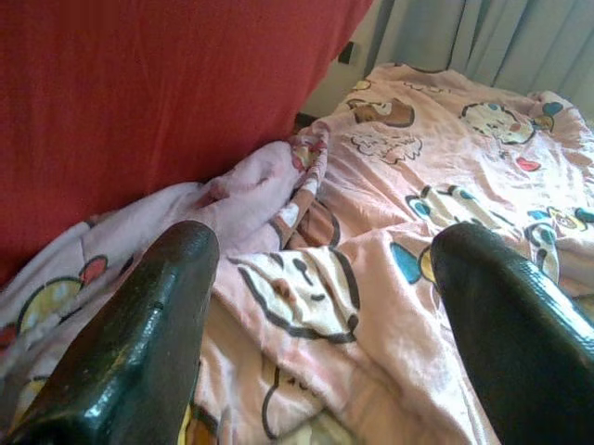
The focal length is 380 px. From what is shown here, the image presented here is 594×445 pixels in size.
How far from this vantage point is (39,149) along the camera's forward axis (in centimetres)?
27.4

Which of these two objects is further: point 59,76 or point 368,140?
point 368,140

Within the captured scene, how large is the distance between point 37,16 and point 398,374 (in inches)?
14.47

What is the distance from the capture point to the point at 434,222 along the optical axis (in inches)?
23.45

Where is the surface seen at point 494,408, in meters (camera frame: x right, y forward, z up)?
(0.041, 0.075, -0.038)

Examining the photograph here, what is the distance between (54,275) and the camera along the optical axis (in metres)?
0.35

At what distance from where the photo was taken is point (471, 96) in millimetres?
1096

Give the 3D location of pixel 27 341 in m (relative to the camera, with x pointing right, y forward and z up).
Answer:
(-0.231, 0.322, -0.103)

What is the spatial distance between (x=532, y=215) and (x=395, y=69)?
2.307 ft

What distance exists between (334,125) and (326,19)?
0.33m

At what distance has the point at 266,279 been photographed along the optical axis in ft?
1.19

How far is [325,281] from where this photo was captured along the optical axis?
408mm

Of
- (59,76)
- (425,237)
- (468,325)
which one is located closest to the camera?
(468,325)

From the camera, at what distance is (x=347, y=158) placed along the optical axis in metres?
0.70

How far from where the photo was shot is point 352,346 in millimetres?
367

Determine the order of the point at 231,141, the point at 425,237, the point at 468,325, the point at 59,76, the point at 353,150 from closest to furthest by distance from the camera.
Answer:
1. the point at 468,325
2. the point at 59,76
3. the point at 425,237
4. the point at 231,141
5. the point at 353,150

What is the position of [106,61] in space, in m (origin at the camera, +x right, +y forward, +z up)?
(-0.138, 0.272, 0.119)

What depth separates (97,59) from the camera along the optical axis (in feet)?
0.87

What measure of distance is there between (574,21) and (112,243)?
1465 millimetres

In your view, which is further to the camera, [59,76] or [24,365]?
[24,365]

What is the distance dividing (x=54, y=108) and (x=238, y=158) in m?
0.36

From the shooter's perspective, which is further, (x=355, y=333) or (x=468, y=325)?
(x=355, y=333)

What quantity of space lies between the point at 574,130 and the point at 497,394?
1.17 meters
